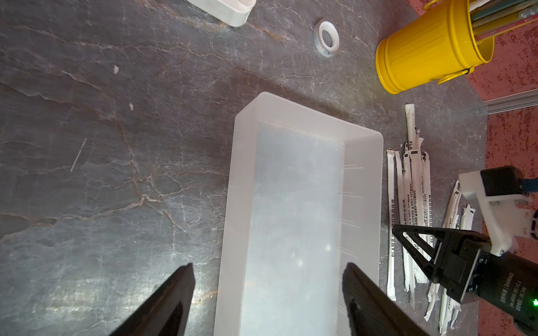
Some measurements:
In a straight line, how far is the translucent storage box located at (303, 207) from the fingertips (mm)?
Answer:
148 millimetres
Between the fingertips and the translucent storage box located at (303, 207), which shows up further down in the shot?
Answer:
the fingertips
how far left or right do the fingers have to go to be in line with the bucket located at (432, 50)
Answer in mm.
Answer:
right 232 millimetres
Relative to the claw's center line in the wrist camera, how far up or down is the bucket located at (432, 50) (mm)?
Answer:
up 105 millimetres
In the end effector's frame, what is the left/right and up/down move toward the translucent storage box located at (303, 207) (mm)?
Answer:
right 46 millimetres and down 61 millimetres
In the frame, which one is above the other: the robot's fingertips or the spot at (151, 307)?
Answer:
the robot's fingertips
